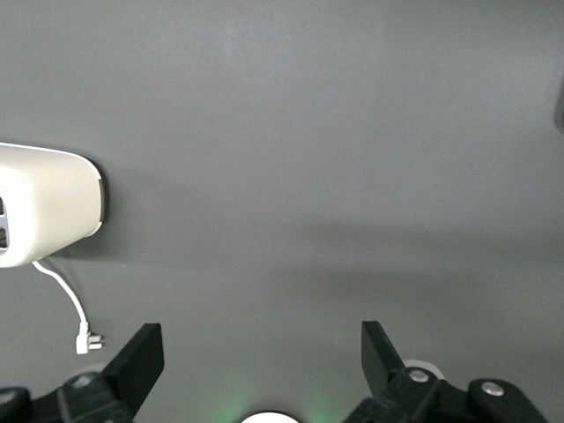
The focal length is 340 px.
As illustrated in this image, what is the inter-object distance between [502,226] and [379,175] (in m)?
0.21

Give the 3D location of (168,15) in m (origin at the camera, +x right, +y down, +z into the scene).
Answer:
(-0.163, -0.282, 0.477)

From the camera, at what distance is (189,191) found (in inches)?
21.36

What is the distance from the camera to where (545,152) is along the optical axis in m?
0.50

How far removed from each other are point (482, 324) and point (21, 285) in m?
0.81

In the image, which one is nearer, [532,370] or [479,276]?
[479,276]

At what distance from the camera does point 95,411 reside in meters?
0.09

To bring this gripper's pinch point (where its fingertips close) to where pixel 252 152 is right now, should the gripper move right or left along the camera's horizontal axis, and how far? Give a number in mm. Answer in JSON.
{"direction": "left", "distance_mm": 39}

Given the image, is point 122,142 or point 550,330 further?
point 550,330

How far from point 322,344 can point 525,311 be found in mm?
344

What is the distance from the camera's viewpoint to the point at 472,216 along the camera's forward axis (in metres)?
0.53

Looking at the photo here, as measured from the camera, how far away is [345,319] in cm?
58.5

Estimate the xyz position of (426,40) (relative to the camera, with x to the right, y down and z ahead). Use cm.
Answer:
(19.6, -24.1, 46.7)

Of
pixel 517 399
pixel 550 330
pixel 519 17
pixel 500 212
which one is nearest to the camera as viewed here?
pixel 517 399

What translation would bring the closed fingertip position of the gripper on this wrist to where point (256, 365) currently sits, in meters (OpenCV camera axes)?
(-0.042, 0.211, 0.456)

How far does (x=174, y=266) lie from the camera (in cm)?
57.8

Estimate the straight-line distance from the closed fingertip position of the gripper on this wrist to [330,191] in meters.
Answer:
0.39

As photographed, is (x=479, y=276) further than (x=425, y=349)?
No

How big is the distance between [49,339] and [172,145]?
17.44 inches

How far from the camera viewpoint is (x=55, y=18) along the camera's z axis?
0.49 meters

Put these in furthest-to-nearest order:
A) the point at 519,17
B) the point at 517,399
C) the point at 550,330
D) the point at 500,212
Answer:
1. the point at 550,330
2. the point at 500,212
3. the point at 519,17
4. the point at 517,399

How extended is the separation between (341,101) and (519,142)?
10.55 inches

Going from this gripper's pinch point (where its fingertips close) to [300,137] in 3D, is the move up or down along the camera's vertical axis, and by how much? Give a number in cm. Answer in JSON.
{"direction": "up", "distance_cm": 17.9}

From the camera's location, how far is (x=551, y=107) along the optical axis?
0.48 meters

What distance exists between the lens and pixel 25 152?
1.595 ft

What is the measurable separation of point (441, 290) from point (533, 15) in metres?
0.41

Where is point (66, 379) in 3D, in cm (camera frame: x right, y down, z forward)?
(-42.1, 31.6, 65.3)
